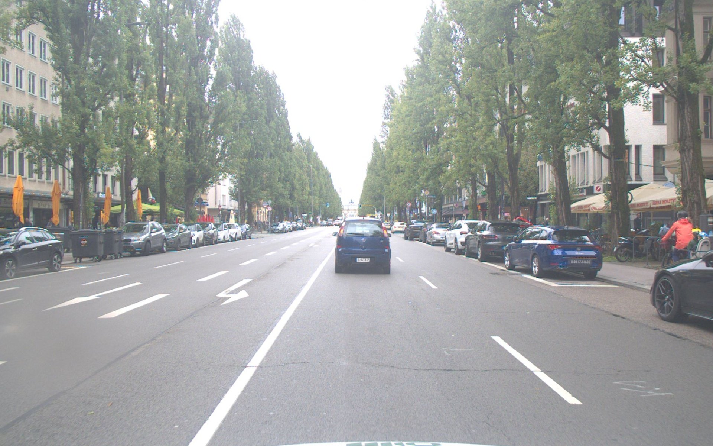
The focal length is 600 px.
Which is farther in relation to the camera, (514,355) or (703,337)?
(703,337)

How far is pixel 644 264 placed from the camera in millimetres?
20863

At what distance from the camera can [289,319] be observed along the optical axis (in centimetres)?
924

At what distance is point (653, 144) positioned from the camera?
139ft

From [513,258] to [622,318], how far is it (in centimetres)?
1001

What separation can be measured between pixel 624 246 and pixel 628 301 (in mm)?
10992

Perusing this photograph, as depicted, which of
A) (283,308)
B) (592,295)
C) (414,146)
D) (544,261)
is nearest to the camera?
(283,308)

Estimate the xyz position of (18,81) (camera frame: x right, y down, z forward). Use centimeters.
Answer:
(-2427, -923, 4232)

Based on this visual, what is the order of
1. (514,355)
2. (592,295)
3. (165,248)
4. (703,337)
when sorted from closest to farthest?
(514,355) < (703,337) < (592,295) < (165,248)

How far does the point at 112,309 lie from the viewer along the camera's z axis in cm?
1053

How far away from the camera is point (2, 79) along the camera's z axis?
39.9 meters

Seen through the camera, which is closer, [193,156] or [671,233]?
[671,233]

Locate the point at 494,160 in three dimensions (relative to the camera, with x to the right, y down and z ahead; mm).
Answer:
(8637, -3641, 39177)

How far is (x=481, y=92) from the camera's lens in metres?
32.2

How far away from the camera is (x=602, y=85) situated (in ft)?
63.2

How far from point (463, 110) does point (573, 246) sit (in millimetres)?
30786

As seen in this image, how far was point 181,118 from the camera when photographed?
49428 millimetres

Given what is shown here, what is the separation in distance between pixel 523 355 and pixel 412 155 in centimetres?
6998

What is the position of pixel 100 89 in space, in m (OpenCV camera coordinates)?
(-15.64, -7.42, 35.86)

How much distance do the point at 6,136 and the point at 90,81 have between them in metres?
10.3

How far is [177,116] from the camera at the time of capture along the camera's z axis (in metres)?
52.0

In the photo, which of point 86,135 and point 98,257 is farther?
point 86,135

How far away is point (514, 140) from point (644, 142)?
33.0ft
